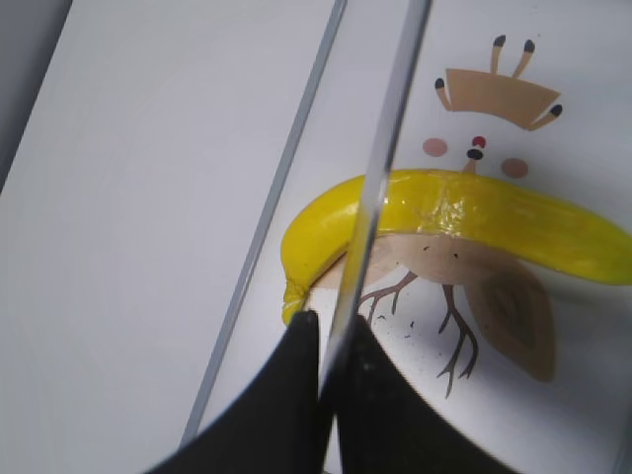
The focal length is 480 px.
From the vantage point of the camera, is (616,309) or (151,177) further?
(151,177)

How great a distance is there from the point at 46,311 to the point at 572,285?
0.346 meters

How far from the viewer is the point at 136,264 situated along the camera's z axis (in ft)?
1.098

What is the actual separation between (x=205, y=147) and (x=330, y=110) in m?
0.089

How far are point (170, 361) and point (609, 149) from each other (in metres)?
0.285

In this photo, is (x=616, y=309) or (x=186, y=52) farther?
(x=186, y=52)

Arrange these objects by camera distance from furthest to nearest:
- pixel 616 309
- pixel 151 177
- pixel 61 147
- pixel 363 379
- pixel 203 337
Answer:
pixel 61 147 → pixel 151 177 → pixel 203 337 → pixel 616 309 → pixel 363 379

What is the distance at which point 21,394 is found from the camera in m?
0.361

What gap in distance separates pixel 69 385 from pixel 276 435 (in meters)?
0.337

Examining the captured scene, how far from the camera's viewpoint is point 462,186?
234 millimetres

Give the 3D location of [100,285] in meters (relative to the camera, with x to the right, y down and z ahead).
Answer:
(-0.154, 0.045, 0.344)

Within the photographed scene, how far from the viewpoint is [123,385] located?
1.088 ft

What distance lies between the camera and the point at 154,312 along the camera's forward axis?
1.074ft

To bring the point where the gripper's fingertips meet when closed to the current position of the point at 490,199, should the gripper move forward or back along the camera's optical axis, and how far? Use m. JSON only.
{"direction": "forward", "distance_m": 0.109}

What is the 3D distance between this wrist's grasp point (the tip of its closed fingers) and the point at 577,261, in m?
0.150

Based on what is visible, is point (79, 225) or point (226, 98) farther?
point (79, 225)

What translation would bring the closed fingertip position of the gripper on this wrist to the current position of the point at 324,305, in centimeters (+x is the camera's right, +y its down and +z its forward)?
(0.1, 1.6, 16.4)

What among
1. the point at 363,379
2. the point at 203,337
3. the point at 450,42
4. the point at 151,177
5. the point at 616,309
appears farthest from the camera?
the point at 151,177

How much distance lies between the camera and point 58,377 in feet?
1.150

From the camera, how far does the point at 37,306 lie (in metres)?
0.362

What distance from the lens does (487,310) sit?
255 mm

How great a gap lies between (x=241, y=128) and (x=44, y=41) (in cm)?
20.3

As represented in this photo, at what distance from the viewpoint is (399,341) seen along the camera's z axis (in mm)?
268

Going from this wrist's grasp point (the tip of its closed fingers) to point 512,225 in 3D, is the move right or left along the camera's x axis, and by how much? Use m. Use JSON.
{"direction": "right", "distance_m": 0.087}

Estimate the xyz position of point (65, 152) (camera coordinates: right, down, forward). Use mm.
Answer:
(-187, -52, 362)

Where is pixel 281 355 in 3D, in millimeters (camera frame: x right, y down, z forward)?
(-7, 26, 96)

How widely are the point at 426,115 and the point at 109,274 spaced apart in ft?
0.783
